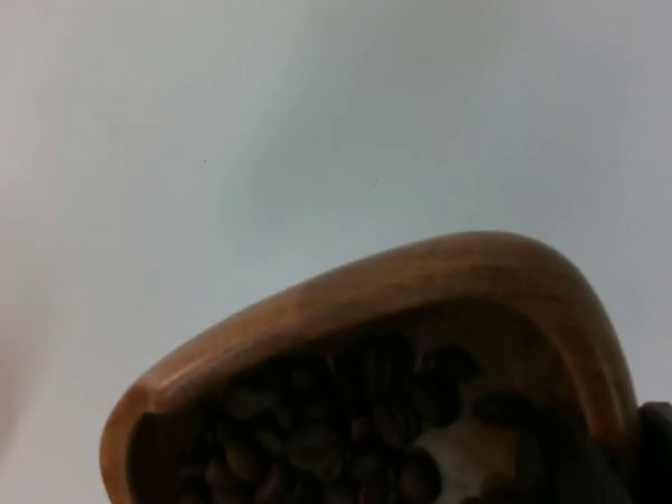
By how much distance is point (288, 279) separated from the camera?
1.155ft

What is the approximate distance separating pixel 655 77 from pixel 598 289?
0.372 feet

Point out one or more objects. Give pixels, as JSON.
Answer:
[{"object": "cup", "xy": [429, 301]}]

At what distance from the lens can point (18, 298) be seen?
351 millimetres

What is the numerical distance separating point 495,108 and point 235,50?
0.137 metres

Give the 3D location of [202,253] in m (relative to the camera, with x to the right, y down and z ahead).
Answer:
(-0.069, 0.001, 0.352)

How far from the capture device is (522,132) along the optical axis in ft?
1.168

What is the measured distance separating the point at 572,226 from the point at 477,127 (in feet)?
0.233

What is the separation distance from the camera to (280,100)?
356 mm

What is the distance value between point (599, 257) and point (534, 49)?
0.112m

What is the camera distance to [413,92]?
357 mm

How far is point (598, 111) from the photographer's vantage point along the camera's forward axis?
1.170 feet

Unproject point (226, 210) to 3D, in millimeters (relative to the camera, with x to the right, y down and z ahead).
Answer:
(-56, -22, 353)

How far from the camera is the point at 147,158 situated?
35.4cm

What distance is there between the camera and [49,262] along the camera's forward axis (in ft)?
1.155
